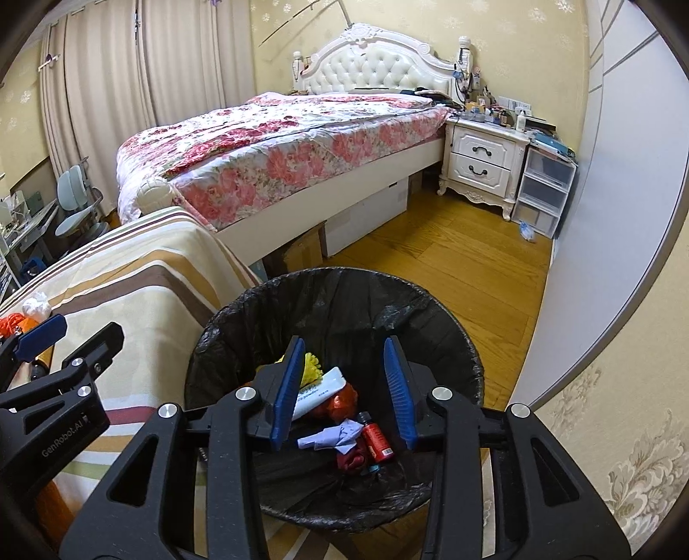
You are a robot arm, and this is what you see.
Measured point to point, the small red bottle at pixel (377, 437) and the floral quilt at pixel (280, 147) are 769 millimeters apart.
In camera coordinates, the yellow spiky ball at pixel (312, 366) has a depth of 299 millimeters.
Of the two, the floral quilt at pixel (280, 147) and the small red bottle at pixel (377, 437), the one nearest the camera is the small red bottle.
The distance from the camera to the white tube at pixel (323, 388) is 289 millimeters.
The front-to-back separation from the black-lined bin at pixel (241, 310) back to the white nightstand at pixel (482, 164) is 1079 millimeters.
